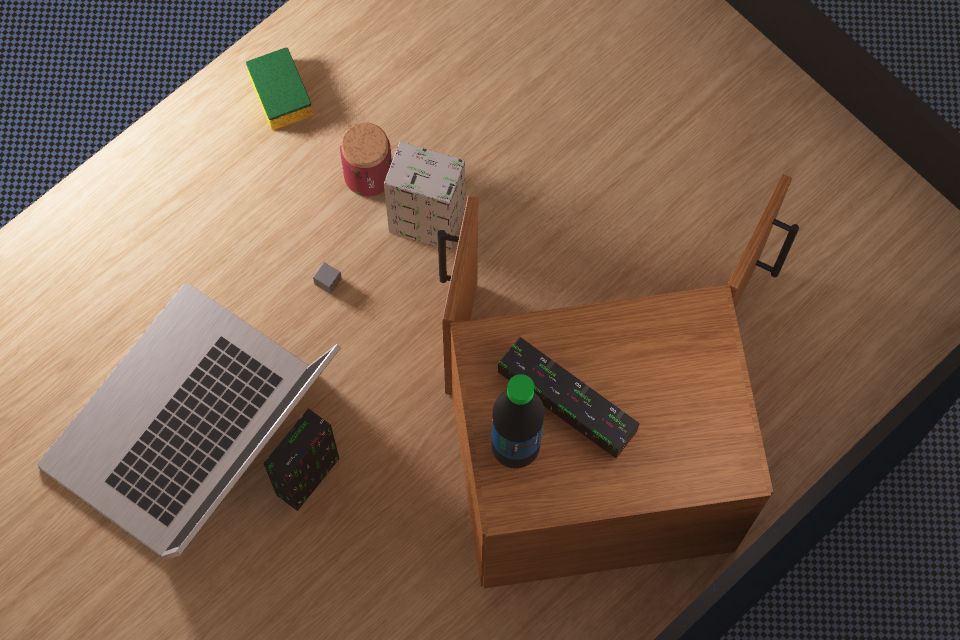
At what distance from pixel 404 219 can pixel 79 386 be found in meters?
0.521

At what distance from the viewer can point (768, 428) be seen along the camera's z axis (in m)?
2.528

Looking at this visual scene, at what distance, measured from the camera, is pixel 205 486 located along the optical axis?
2.482m

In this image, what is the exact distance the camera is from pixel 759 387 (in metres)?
2.549

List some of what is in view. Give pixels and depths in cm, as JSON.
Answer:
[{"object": "jar", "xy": [365, 158], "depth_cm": 254.5}, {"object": "box", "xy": [570, 398], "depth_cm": 217.4}]

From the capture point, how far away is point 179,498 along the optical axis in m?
2.475

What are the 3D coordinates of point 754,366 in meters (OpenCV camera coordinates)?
(0.394, 0.067, 2.560)

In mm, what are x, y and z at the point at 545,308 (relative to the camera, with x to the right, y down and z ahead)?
(95, -17, 2588)

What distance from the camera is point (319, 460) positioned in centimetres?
241.5

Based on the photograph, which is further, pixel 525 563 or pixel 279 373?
pixel 279 373

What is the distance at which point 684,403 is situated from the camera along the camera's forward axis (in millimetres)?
2212

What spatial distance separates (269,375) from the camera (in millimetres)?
2538

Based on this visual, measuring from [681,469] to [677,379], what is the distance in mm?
116

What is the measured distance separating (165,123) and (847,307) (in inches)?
41.32

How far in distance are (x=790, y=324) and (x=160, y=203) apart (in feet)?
3.090

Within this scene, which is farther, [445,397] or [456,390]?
[445,397]

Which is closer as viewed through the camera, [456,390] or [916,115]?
[456,390]

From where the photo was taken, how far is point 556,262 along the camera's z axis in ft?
8.572
